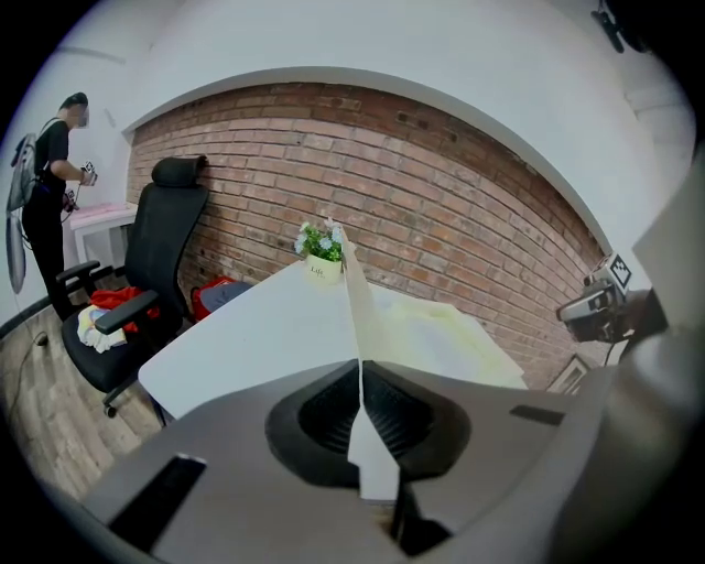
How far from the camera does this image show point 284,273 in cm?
50.6

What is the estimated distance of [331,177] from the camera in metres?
0.540

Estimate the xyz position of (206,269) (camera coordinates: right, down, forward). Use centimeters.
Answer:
(-82.4, -6.8, 73.7)

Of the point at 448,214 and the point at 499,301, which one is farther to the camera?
the point at 499,301

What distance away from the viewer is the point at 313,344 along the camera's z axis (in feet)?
0.974

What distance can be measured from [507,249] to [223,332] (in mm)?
942

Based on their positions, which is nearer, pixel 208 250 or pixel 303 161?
pixel 303 161

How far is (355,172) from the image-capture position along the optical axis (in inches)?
20.71

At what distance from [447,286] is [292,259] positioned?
25.68 inches

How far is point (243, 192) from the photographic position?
0.583 m

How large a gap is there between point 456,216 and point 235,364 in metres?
0.741

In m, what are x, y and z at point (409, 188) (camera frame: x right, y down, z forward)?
(0.188, -0.326, 0.525)

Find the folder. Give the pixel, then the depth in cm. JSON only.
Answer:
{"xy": [441, 329], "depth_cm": 47.8}

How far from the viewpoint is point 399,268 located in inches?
24.74

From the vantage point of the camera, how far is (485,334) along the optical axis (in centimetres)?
53.7

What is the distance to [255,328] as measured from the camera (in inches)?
10.89

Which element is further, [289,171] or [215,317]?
[289,171]

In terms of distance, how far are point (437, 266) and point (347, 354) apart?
49.6cm

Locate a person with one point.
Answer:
(43,186)
